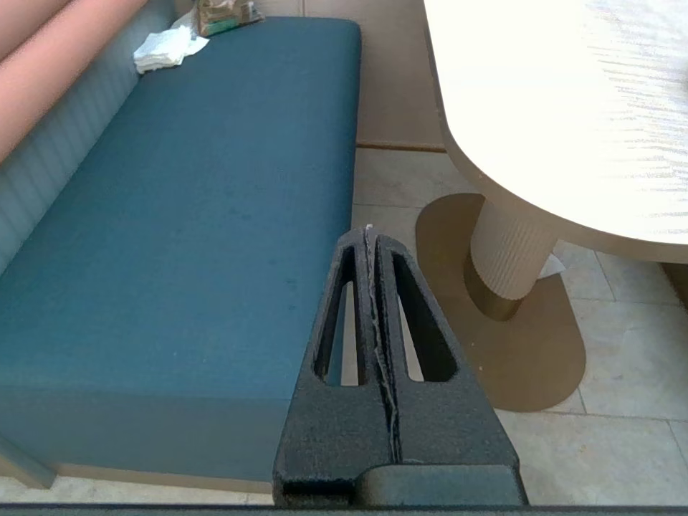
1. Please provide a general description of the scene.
The photo shows a seating area with a blue-green upholstered bench on the left and a light-topped table with rounded corners on the right. A black two-fingered gripper extends into the view from the bottom, above a pale tiled floor. Some crumpled white material and a partly visible package rest at the far end of the bench.
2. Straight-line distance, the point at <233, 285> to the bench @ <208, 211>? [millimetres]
171 mm.
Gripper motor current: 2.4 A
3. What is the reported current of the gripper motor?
2.4 A
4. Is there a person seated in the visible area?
No, there is no person seated in the visible area.
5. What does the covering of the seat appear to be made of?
The covering of the seat appears to be made of fabric.
